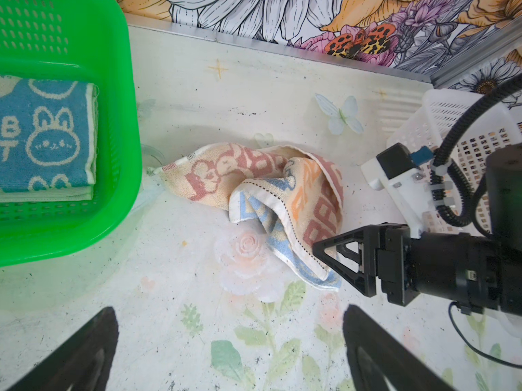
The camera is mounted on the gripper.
- Should someone behind the camera, looking the same way, grab the green basket near (49, 36) with their left or right hand if they want to reach across their body?
- Right
- Mirror this picture across its vertical midline: is the towel near (4, 132) now right or left of centre?
- Right
- To push the towel near (4, 132) off the nearer of the photo's left and right edges, which side of it do I poke, left or right?
- Right
